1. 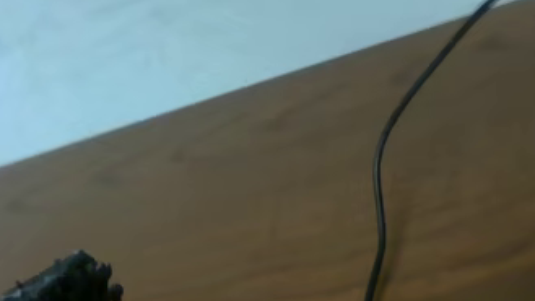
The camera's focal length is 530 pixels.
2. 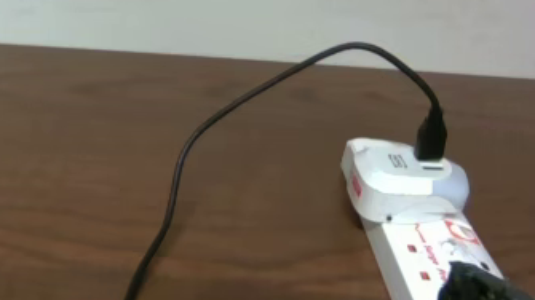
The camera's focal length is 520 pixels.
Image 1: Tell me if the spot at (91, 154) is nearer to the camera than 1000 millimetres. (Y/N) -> Y
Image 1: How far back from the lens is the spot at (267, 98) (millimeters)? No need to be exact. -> 586 millimetres
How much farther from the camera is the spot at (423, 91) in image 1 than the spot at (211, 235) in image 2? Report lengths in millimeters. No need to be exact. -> 110 millimetres
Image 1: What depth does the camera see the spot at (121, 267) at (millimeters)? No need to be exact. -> 450 millimetres
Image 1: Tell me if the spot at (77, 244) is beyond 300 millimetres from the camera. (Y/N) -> Y
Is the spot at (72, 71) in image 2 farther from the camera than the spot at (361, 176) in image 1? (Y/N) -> Y
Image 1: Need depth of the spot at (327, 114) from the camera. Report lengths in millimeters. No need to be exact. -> 503 millimetres
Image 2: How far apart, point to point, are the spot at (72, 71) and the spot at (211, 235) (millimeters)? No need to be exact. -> 289 millimetres
